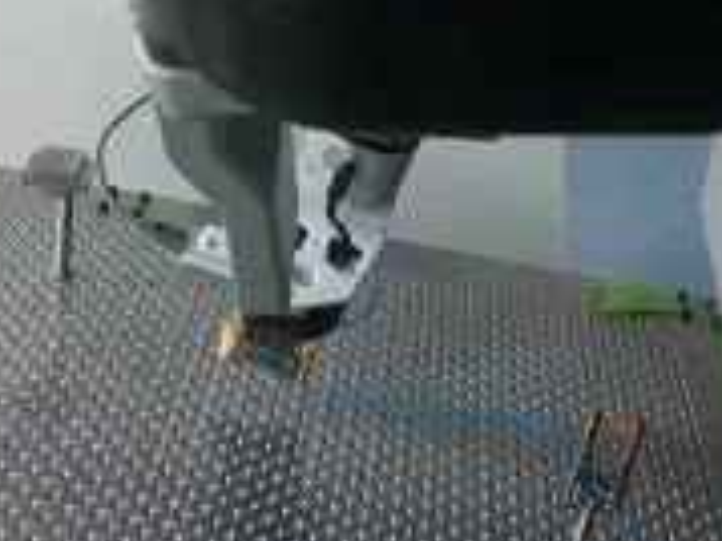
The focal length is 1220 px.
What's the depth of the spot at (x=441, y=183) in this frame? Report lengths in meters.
1.584 meters
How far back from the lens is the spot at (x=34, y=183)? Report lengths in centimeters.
89.6 centimeters
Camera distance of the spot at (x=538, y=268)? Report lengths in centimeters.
112.6 centimeters
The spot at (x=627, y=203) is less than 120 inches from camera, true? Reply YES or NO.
YES
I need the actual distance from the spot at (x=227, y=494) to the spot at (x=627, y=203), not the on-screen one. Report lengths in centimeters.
63.7 centimeters
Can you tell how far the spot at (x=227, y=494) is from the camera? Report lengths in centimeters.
79.8 centimeters
